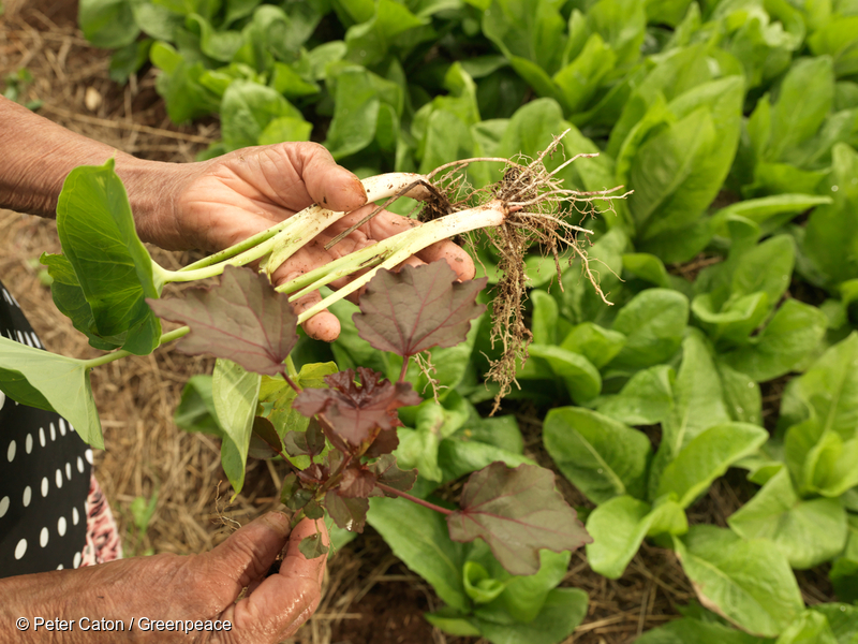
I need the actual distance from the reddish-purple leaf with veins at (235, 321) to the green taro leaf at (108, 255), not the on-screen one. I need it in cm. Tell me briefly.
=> 8.0 centimetres or so.
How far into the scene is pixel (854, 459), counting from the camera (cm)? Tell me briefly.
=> 63.7 centimetres.
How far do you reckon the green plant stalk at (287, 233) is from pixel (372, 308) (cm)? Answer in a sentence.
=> It comes to 12.8 centimetres.
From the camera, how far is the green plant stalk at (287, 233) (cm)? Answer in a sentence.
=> I'd say 43.8 centimetres.
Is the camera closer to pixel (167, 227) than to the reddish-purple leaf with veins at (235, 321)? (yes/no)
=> no
